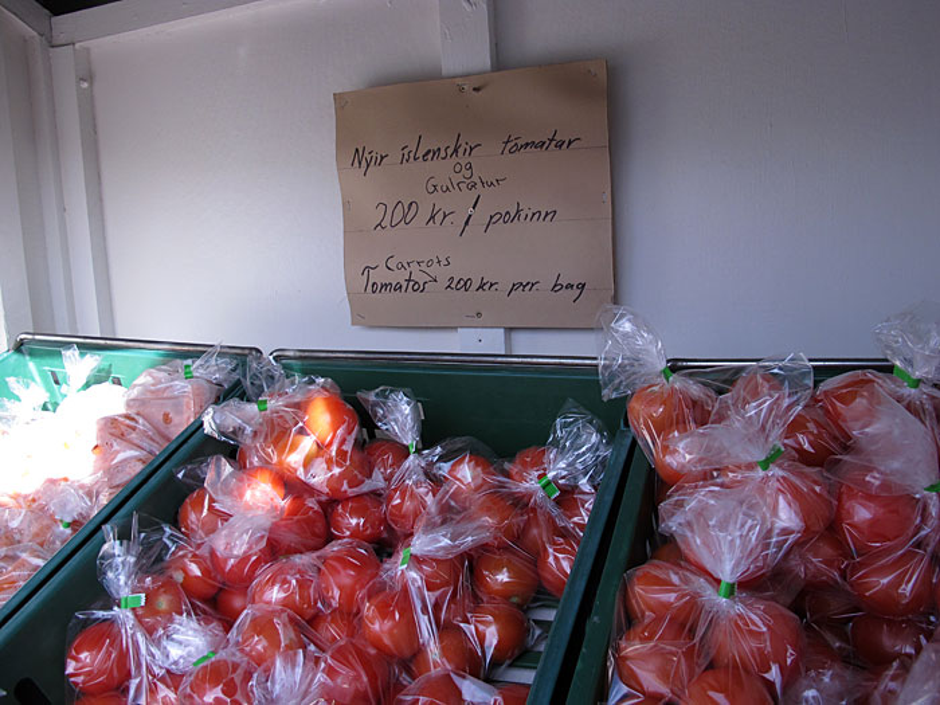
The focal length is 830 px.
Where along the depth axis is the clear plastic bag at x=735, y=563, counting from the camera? around 509 mm
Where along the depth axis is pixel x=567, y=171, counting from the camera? around 1008 mm
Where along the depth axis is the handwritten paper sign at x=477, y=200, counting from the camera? around 1066 mm
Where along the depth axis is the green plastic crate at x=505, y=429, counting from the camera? around 767 mm
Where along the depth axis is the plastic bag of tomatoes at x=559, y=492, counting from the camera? around 669 mm
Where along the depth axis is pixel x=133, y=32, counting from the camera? around 1230 mm
